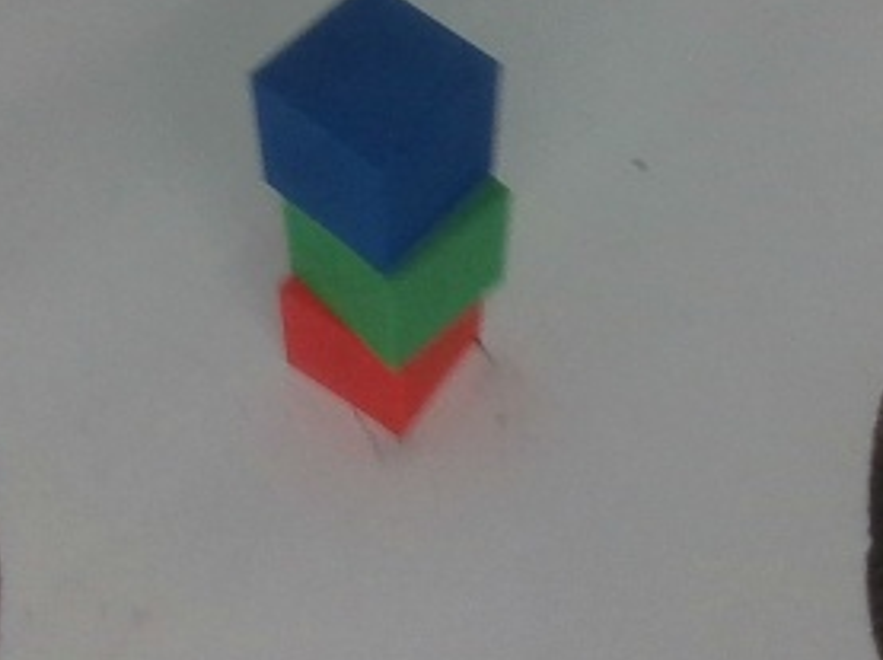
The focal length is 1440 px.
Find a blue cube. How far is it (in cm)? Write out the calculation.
Location: (377, 87)
Edge pixels: (293, 202), (457, 38)
Size in the image = √((457 − 293)² + (202 − 38)²) = 232 px
True size ≈ 6.9 cm
Depth = focal length × true size ÷ size in the image = 1440 × 6.9 ÷ 232 = 42.8 cm
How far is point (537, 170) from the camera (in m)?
0.551
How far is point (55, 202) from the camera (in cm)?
55.2
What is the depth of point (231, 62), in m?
0.590
